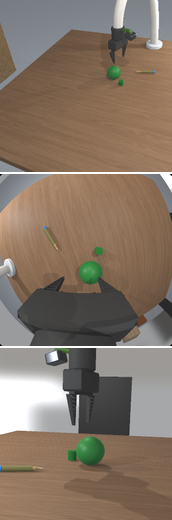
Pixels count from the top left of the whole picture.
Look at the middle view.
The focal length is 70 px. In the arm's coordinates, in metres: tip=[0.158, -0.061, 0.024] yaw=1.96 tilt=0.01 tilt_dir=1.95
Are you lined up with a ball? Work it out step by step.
Ball: at (90, 272)
Where the gripper would land: (81, 270)
Gap right in the picture ≈ 0.021 m
Gap up in the picture ≈ 0.000 m
Picture right, in the arm's axes = (cos(yaw), sin(yaw)) = (cos(1.96), sin(1.96)) = (-0.379, 0.925)
Picture up, in the arm's axes = (-sin(yaw), cos(yaw)) = (-0.925, -0.379)
Move = gap right · picture right + gap up · picture up = 0.021 · (-0.379, 0.925) + 0.000 · (-0.925, -0.379) = (-0.008, 0.019) m
New position = tip + move = (0.158, -0.061) + (-0.008, 0.019) = (0.150, -0.042) m
Length of the move = √((-0.008)² + 0.019²) = 0.021 m
Lined up (within 0.02 m)? 0.021 ≥ 0.02, so no
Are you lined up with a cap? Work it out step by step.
Cap: at (98, 250)
Where the gripper would land: (81, 270)
Gap right in the picture ≈ 0.046 m
Gap up in the picture ≈ 0.048 m
Picture right, in the arm's axes = (cos(yaw), sin(yaw)) = (cos(1.96), sin(1.96)) = (-0.379, 0.925)
Picture up, in the arm's axes = (-sin(yaw), cos(yaw)) = (-0.925, -0.379)
Move = gap right · picture right + gap up · picture up = 0.046 · (-0.379, 0.925) + 0.048 · (-0.925, -0.379) = (-0.062, 0.024) m
New position = tip + move = (0.158, -0.061) + (-0.062, 0.024) = (0.096, -0.037) m
Length of the move = √((-0.062)² + 0.024²) = 0.066 m
Lined up (within 0.02 m)? 0.066 ≥ 0.02, so no
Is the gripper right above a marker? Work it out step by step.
Marker: at (50, 236)
Where the gripper would land: (81, 270)
Gap right in the picture ≈ -0.099 m
Gap up in the picture ≈ 0.088 m
Picture right, in the arm's axes = (cos(yaw), sin(yaw)) = (cos(1.96), sin(1.96)) = (-0.379, 0.925)
Picture up, in the arm's axes = (-sin(yaw), cos(yaw)) = (-0.925, -0.379)
Move = gap right · picture right + gap up · picture up = -0.099 · (-0.379, 0.925) + 0.088 · (-0.925, -0.379) = (-0.044, -0.125) m
New position = tip + move = (0.158, -0.061) + (-0.044, -0.125) = (0.114, -0.186) m
Length of the move = √((-0.044)² + (-0.125)²) = 0.133 m
Lined up (within 0.02 m)? 0.133 ≥ 0.02, so no
